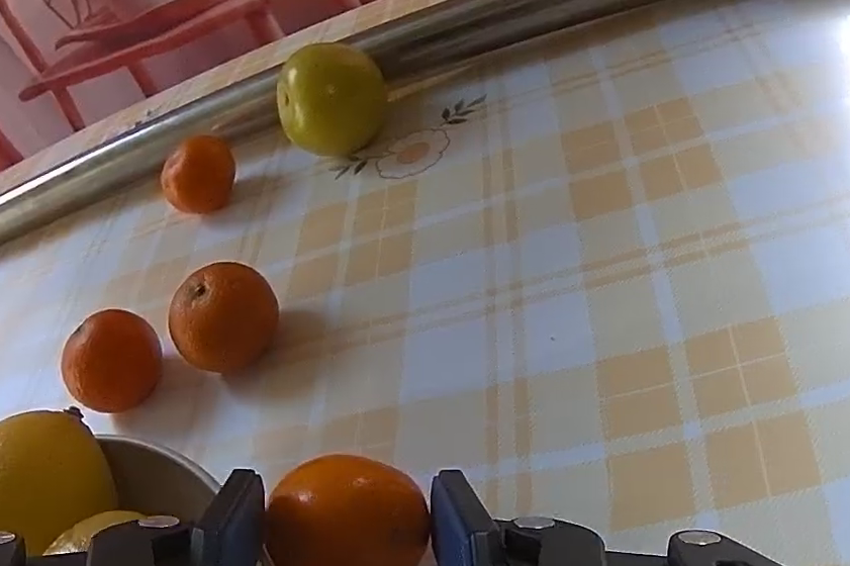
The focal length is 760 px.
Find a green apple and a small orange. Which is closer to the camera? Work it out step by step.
Green apple: at (328, 91), depth ≈ 29.0 cm
Small orange: at (115, 352), depth ≈ 25.4 cm
Comparison: 25.4 < 29.0
Closer to the camera: small orange
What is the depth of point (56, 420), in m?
0.202
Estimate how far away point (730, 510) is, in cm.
14.4
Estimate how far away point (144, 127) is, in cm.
37.8
